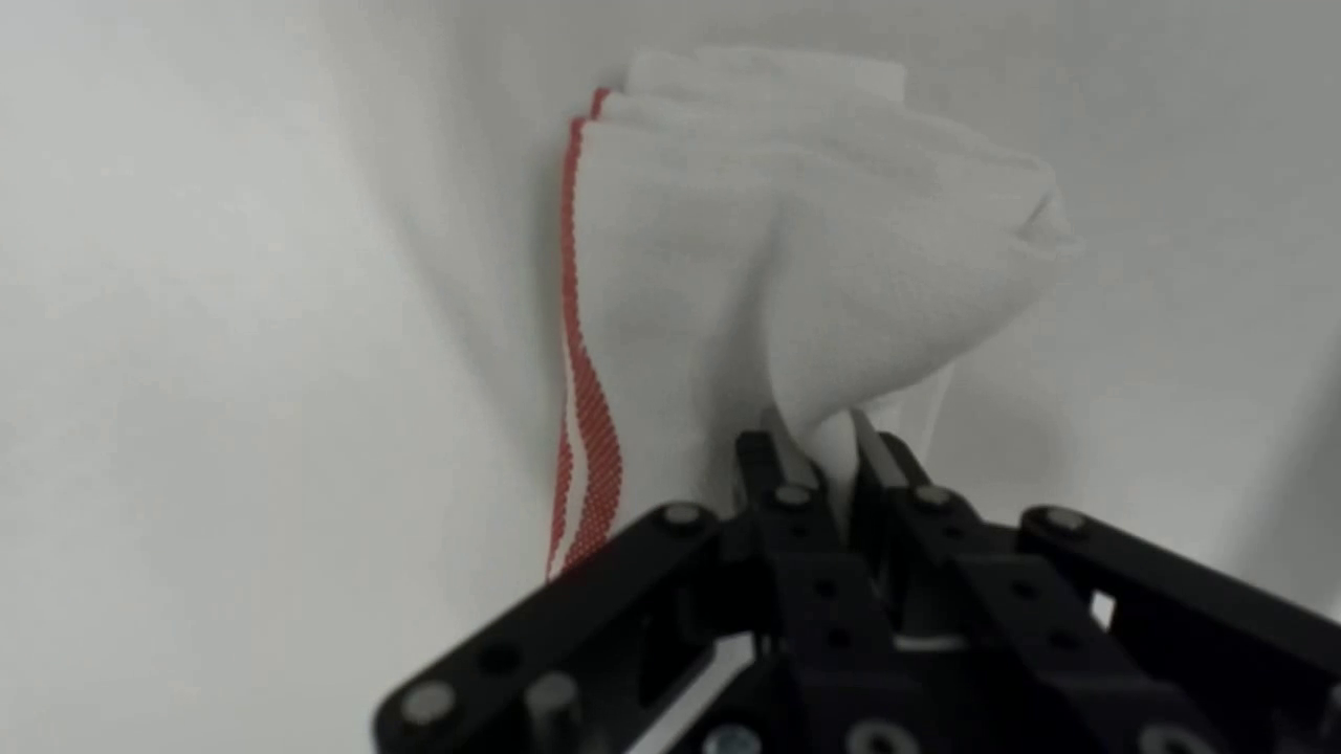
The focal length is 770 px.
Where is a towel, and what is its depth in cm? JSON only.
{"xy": [812, 237], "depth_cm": 14.8}
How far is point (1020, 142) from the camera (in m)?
0.17
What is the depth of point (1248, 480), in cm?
19.0
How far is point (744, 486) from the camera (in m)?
0.14
